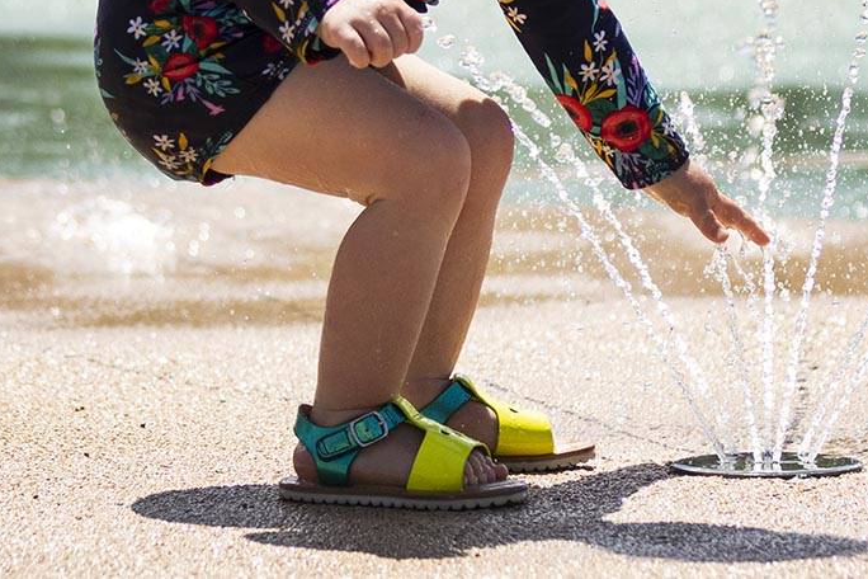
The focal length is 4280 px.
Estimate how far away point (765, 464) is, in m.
4.824
